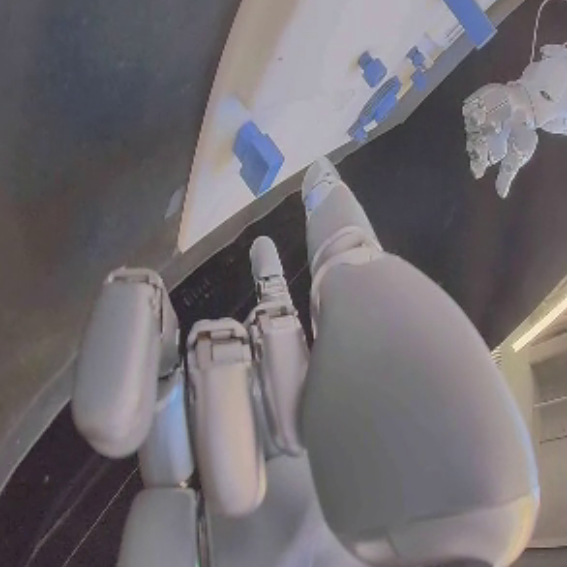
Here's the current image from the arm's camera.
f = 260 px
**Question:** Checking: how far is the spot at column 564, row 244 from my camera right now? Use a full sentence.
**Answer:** In camera coordinates, the spot at column 564, row 244 has a depth of 76.7cm.

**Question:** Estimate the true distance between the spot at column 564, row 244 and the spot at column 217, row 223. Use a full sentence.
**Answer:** The distance of the spot at column 564, row 244 from the spot at column 217, row 223 is about 149.7cm.

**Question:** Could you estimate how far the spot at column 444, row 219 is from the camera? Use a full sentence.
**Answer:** The picture puts the spot at column 444, row 219 at a depth of 97.7cm.

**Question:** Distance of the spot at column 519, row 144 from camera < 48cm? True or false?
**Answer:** True.

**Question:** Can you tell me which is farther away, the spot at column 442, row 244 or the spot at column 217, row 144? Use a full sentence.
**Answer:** Comparing the spot at column 442, row 244 with the spot at column 217, row 144, the object at greater depth is the spot at column 442, row 244.

